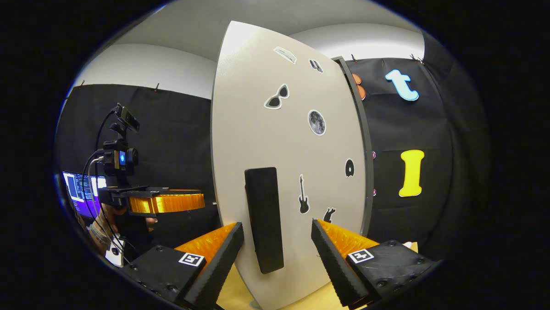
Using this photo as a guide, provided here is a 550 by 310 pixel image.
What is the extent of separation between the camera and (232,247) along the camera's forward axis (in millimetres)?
98

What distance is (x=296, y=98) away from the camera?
0.192 meters

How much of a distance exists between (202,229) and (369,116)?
143.4 cm

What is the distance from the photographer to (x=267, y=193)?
14.4 centimetres

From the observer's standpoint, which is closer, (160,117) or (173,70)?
(160,117)

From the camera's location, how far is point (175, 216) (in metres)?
0.819

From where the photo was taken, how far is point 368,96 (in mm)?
662

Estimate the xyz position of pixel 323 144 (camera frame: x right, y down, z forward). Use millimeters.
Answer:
(74, -18, 213)

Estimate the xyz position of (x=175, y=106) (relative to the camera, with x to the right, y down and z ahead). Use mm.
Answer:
(-976, -546, 1125)

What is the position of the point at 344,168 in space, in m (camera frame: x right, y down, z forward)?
(0.126, 0.027, 0.244)

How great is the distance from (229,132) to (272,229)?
122 millimetres

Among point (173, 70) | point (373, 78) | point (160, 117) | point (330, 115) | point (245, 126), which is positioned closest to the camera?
point (245, 126)

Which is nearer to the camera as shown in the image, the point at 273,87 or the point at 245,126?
the point at 245,126

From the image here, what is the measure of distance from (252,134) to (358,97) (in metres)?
0.319

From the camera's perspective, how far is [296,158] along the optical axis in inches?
7.00

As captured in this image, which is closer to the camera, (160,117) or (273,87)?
(273,87)

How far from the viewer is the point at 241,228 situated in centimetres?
12.4

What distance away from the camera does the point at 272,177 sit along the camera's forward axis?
0.149 meters

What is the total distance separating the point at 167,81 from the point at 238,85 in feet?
6.199

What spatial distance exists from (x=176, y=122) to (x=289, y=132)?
134.3 cm

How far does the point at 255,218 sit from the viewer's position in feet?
0.433

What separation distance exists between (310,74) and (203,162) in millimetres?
1127

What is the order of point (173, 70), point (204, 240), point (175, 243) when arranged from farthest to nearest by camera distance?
point (173, 70), point (175, 243), point (204, 240)
